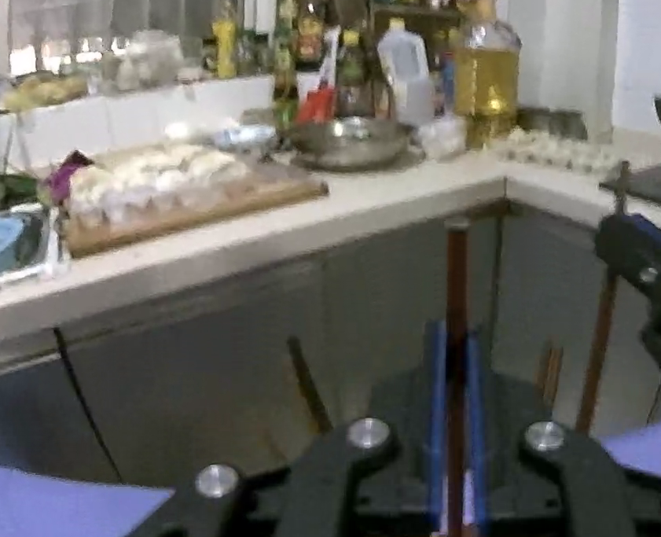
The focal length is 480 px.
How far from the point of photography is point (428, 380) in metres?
0.10

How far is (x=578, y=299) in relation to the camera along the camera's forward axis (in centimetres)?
76.1

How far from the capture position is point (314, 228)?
2.126 feet

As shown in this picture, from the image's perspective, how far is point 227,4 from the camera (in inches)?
39.61

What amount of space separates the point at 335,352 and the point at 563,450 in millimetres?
688

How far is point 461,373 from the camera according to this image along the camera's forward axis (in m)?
0.12

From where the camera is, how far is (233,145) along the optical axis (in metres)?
0.80

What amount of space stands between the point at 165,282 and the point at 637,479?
0.56 metres

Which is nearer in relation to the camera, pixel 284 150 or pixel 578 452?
pixel 578 452

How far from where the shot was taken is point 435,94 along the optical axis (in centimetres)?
102.1

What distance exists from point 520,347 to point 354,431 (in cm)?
91.8

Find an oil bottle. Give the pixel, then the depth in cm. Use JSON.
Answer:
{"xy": [486, 76], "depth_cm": 96.1}

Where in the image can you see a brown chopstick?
(458, 272)

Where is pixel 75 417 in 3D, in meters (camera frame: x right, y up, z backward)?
(-0.341, -0.192, -0.547)

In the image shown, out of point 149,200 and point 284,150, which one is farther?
point 284,150

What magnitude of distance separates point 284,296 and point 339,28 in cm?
72.5

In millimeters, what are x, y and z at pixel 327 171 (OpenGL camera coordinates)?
(-8, 172, -856)

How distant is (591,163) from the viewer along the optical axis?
2.616ft

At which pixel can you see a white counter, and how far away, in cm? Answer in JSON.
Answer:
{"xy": [194, 248], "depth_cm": 58.2}

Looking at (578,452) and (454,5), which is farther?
(454,5)
